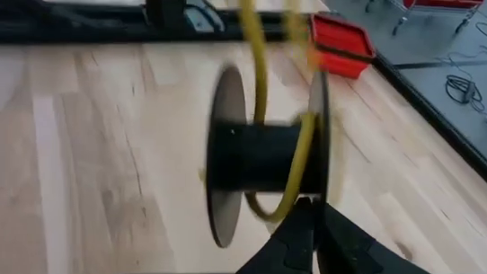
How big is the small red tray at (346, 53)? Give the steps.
True span ≈ 10.8 cm
Opposite edges: (312, 39), (373, 58)
Span in the image = √((373 - 312)² + (58 - 39)²) = 64 px
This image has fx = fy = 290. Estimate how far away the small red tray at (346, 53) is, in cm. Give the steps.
Distance from the camera = focal length · true span / span in the image = 290 · 10.8 / 64 = 48.9 cm
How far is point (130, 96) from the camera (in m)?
0.35
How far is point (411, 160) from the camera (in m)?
0.43
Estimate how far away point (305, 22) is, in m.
0.58
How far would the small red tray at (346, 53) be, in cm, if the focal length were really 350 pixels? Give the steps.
Distance from the camera = focal length · true span / span in the image = 350 · 10.8 / 64 = 59.1 cm
